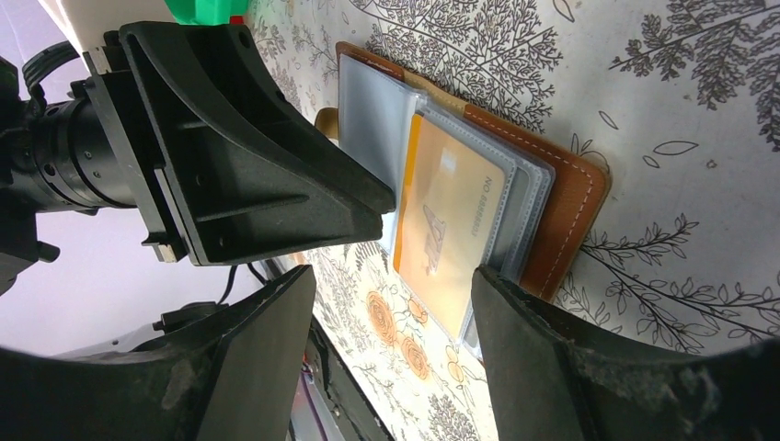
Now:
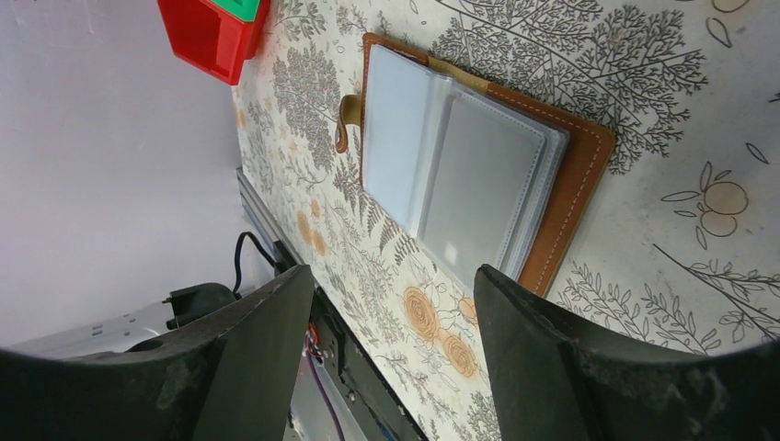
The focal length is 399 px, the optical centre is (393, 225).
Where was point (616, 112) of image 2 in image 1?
[501, 95]
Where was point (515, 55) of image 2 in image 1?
[421, 52]
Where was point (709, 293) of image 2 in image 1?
[594, 266]
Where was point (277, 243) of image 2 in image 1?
[268, 262]
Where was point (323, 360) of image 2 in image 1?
[312, 376]
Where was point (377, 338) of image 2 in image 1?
[352, 348]
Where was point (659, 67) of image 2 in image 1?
[526, 47]
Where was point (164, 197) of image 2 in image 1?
hidden
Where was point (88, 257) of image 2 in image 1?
[92, 281]
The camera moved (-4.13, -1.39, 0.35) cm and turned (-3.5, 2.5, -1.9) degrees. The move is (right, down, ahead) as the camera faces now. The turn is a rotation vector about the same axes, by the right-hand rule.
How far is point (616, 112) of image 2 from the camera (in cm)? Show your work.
Match in image 1: (501, 95)
Lens distortion: small
Corrected for the turn = (501, 95) rotated by (3.5, -2.5, 1.9) degrees = (489, 73)
Disparity in x = 489 − 616 = -127 px
Pixels from centre = 489 − 393 = 96 px
Depth = (focal length × move right − pixels from centre × move ahead) / disparity = (399 × (-4.13) − 96 × 0.35) / (-127) = (-1647.87 − 33.6) / (-127) = -1681.47 / (-127) = 13.2 cm
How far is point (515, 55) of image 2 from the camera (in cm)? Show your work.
Match in image 1: (421, 52)
Lens distortion: small
Corrected for the turn = (421, 52) rotated by (3.5, -2.5, 1.9) degrees = (410, 23)
Disparity in x = 410 − 515 = -105 px
Pixels from centre = 410 − 393 = 17 px
Depth = (focal length × move right − pixels from centre × move ahead) / disparity = (399 × (-4.13) − 17 × 0.35) / (-105) = (-1647.87 − 5.95) / (-105) = -1653.82 / (-105) = 15.8 cm
